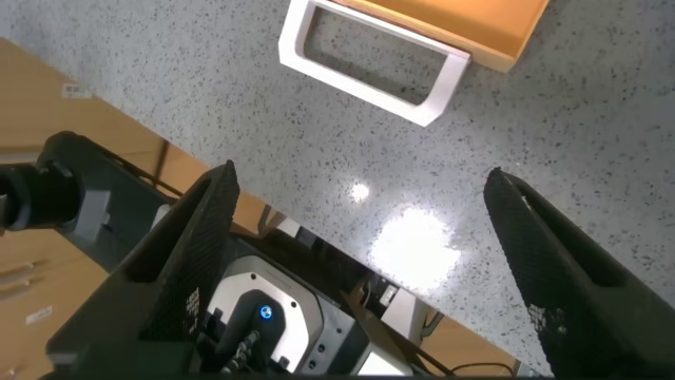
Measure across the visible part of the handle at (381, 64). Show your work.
Physical size ≈ 14.5 cm
Opposite edges: (284, 27), (452, 92)
Size in pixels = √((452 − 284)² + (92 − 27)²) = 180 px
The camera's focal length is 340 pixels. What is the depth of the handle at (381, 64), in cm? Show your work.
Distance = focal length × physical size / size in pixels = 340 × 14.5 / 180 = 27.4 cm
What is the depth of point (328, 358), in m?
0.41
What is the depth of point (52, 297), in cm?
121.0
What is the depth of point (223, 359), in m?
0.45
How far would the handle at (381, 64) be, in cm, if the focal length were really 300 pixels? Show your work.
Distance = focal length × physical size / size in pixels = 300 × 14.5 / 180 = 24.2 cm
